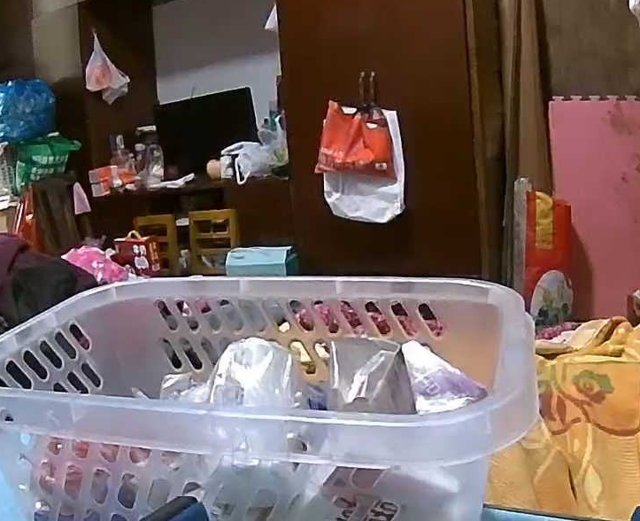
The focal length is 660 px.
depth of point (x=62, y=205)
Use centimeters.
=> Approx. 310.1 cm.
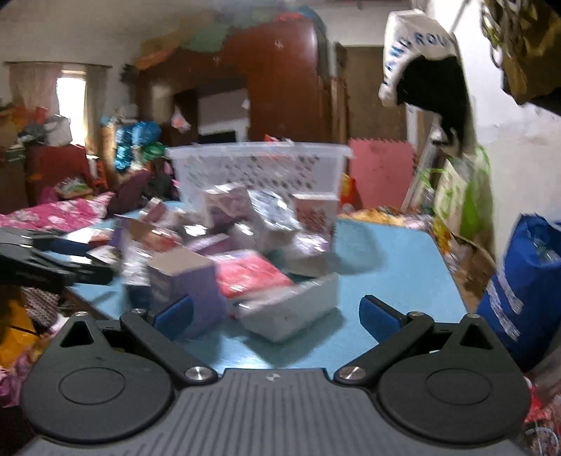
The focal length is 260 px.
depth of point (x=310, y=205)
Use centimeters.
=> Approx. 27.7 cm.
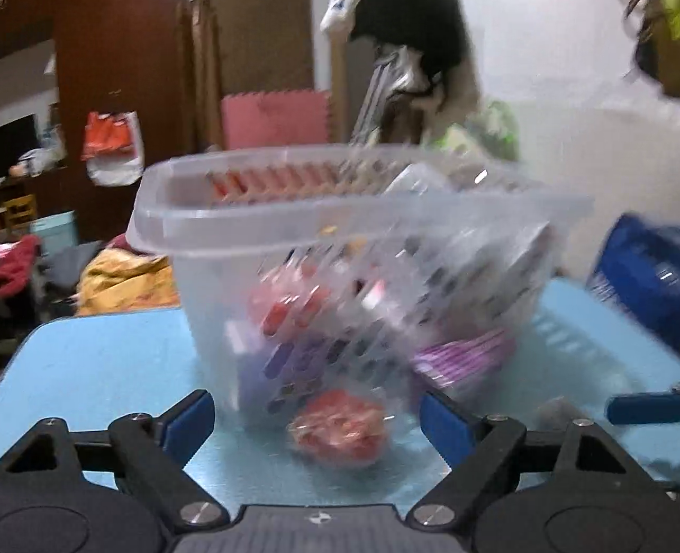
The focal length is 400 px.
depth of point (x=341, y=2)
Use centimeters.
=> Approx. 96.4 cm.
